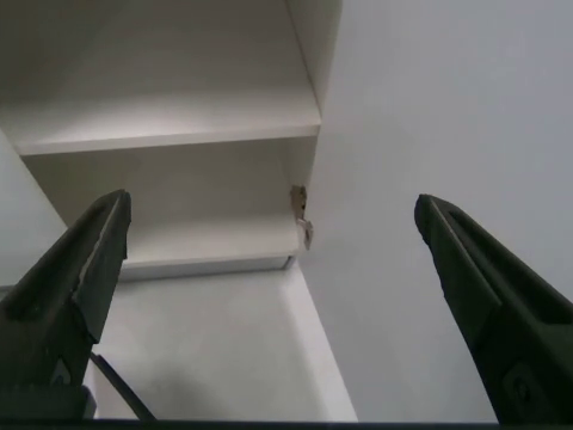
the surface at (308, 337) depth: 71.4 centimeters
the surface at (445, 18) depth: 24.6 centimeters
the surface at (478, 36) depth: 22.6 centimeters
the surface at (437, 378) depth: 34.0 centimeters
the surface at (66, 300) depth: 7.7 centimeters
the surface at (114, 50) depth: 52.8 centimeters
